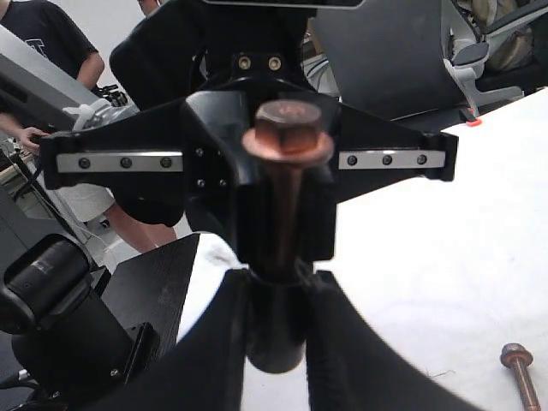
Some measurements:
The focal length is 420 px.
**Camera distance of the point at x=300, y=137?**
About 0.090 meters

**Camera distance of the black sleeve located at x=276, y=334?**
About 0.108 meters

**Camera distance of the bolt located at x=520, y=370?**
About 0.282 meters

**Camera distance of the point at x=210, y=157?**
About 0.141 meters

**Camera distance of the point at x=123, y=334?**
About 0.451 meters

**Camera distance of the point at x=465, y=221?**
About 0.458 meters

